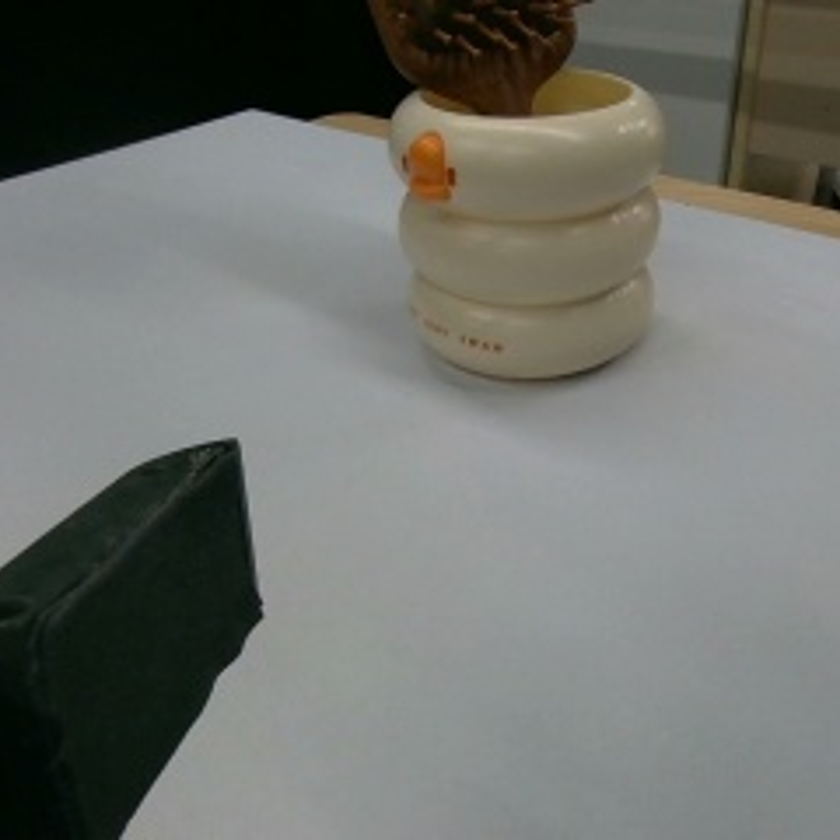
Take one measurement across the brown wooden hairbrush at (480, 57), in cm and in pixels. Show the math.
Real size ≈ 7.0 cm
Endpoints: (390, 57), (568, 57)
Size in the image = 568 - 390 = 178 px
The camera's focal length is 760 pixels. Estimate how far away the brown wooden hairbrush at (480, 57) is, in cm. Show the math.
Distance from the camera = focal length × real size / size in the image = 760 × 7.0 / 178 = 29.9 cm
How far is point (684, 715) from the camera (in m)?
0.185
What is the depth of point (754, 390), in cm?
29.7
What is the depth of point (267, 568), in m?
0.225
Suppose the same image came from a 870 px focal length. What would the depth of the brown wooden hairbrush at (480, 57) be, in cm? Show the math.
Distance from the camera = focal length × real size / size in the image = 870 × 7.0 / 178 = 34.2 cm
